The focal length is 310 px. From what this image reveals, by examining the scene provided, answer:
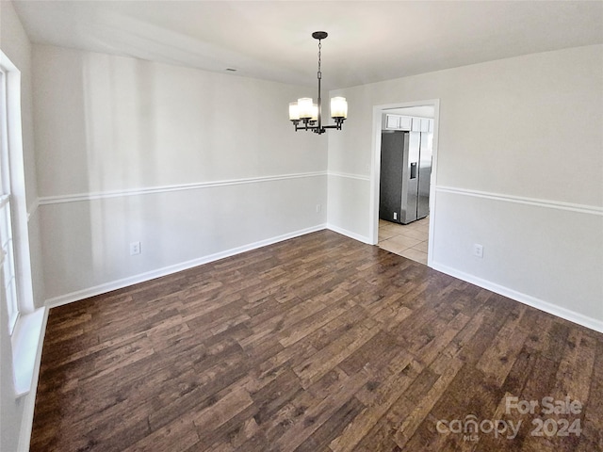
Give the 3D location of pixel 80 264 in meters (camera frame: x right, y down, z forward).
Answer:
(-2.23, 0.39, 3.18)

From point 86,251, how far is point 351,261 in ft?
9.96

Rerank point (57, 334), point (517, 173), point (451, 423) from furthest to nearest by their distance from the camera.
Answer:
point (517, 173) → point (57, 334) → point (451, 423)

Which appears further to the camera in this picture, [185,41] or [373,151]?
[373,151]

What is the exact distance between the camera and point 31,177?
2570 millimetres

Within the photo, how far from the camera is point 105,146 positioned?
10.5 ft

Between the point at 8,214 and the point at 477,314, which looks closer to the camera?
the point at 8,214

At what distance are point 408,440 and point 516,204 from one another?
2.54 metres

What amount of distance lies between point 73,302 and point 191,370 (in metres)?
1.76

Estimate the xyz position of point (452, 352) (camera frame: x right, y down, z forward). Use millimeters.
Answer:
(1162, 974, 2418)

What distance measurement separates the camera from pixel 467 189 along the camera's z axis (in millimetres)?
3535

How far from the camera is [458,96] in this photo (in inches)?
136

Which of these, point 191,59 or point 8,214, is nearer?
point 8,214

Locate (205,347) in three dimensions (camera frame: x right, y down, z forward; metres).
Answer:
(-0.76, 0.96, 2.48)

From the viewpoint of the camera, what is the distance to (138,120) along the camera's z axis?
3340 mm

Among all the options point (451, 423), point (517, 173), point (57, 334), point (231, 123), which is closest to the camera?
point (451, 423)

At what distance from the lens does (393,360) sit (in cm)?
233

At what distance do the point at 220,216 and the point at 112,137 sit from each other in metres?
1.52

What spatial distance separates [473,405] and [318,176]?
3.95 meters

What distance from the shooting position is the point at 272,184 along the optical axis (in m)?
4.70

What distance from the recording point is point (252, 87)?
13.7 feet

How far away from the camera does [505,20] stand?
2125mm

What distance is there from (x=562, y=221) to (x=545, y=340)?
42.7 inches
